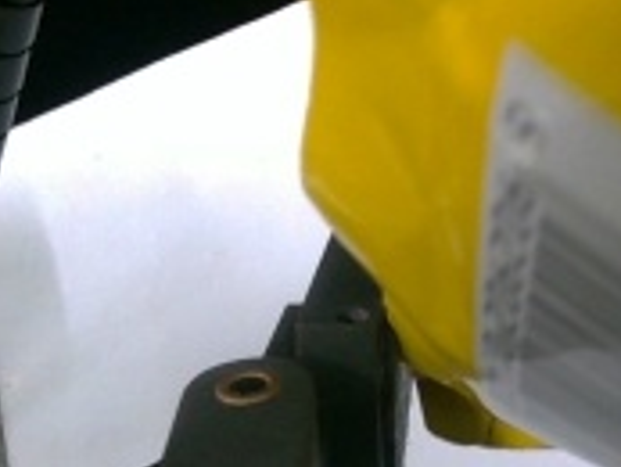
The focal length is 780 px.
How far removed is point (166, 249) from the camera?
1.058 feet

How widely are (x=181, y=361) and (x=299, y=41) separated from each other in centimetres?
17.7

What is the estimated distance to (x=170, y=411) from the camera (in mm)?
272

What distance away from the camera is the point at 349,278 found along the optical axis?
99 mm

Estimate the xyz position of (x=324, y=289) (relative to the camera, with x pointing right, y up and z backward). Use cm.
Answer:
(0.2, -0.7, -9.8)

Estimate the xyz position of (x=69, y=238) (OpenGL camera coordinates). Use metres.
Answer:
(-0.096, -0.002, -0.346)

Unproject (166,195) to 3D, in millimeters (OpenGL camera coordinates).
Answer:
(-58, 16, -344)

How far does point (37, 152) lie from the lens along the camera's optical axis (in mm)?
393

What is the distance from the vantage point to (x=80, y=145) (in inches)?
15.24

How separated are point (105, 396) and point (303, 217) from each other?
0.09m

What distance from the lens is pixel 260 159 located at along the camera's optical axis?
33.9 centimetres

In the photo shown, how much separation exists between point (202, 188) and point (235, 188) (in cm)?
1.5

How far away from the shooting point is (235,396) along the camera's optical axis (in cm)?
8.0

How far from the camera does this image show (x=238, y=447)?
0.236ft

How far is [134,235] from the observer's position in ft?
1.10
